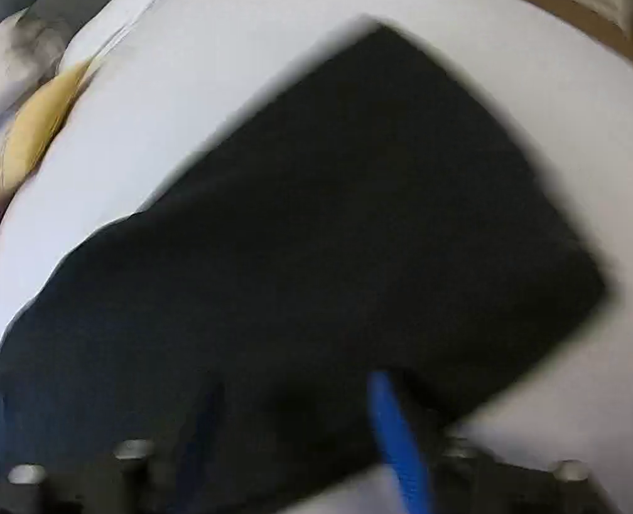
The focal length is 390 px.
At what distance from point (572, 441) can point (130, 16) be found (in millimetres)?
1779

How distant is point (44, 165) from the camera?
32.39 inches

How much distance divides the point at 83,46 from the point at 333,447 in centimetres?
191.9

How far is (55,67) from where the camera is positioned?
4.642 ft

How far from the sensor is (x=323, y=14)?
374 millimetres

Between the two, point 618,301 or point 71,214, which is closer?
point 618,301

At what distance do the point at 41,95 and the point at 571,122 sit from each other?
132.5 cm

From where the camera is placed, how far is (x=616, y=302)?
0.136 metres

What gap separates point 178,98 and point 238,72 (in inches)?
4.63

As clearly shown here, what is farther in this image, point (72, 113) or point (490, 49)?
point (72, 113)

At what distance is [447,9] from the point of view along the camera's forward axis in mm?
275

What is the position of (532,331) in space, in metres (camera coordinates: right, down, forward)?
(0.094, 0.031, 0.147)

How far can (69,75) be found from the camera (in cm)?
96.7

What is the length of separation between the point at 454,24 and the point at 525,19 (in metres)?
0.060

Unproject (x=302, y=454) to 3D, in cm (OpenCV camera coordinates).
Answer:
(-0.6, 9.3, 16.7)

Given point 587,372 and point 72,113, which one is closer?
point 587,372

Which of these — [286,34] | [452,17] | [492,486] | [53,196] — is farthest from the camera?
[53,196]

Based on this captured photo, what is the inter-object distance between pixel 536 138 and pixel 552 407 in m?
0.144

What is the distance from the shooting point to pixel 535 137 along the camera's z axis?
18.9 cm

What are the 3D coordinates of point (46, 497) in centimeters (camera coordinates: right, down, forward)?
(-5.6, 5.1, 5.5)

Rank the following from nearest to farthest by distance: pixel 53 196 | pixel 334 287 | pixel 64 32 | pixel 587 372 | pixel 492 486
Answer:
pixel 492 486
pixel 587 372
pixel 334 287
pixel 53 196
pixel 64 32

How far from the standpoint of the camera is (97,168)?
52.6cm

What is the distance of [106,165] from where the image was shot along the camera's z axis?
509mm
